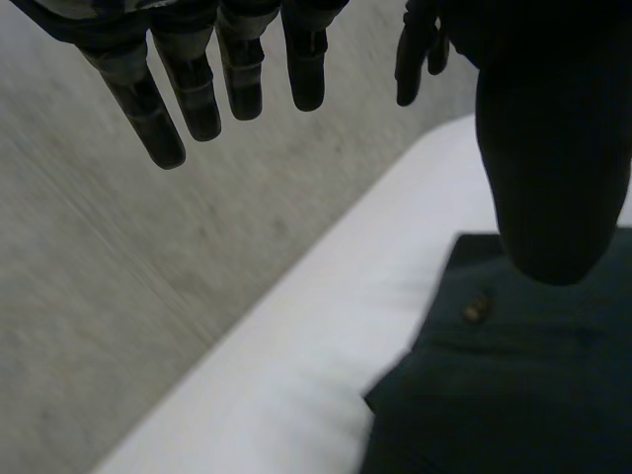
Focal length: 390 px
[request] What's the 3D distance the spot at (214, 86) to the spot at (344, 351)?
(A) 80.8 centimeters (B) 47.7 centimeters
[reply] (B) 47.7 centimeters
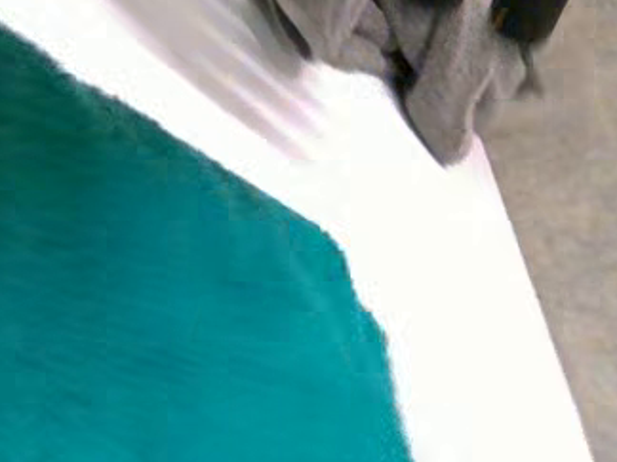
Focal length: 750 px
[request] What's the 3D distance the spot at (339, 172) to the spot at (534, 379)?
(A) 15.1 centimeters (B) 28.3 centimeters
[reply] (B) 28.3 centimeters
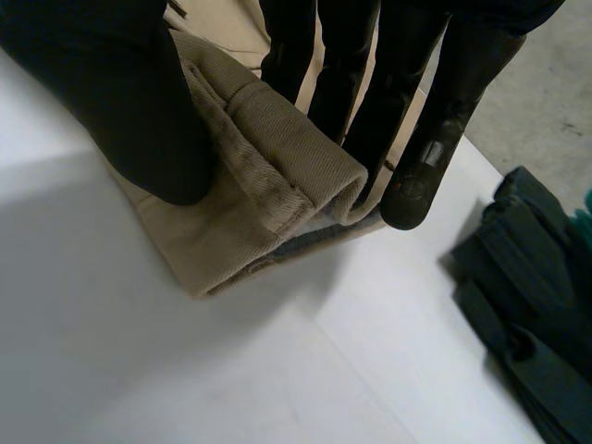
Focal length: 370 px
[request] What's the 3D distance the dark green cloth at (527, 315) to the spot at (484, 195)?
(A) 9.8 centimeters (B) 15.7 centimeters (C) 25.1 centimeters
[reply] (C) 25.1 centimeters
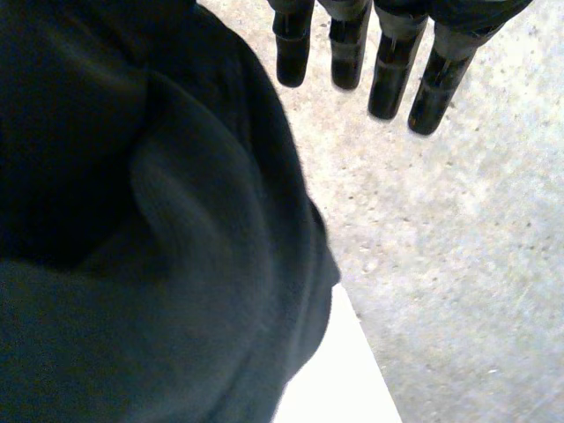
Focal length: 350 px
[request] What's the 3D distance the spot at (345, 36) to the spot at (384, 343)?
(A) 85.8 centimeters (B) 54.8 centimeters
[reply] (B) 54.8 centimeters
